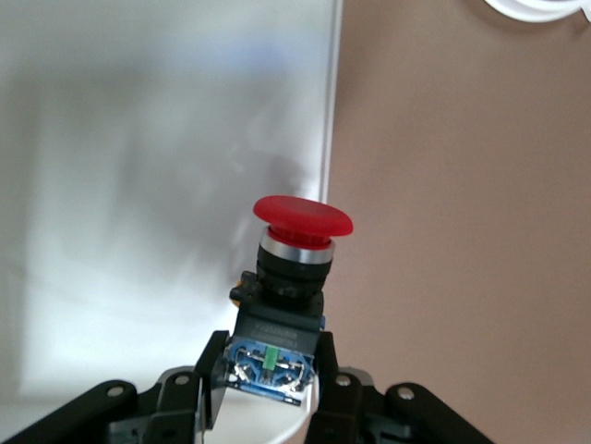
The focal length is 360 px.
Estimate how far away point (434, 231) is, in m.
0.362
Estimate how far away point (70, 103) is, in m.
0.255
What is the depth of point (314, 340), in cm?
13.3
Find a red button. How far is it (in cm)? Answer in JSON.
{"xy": [302, 215], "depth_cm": 13.4}
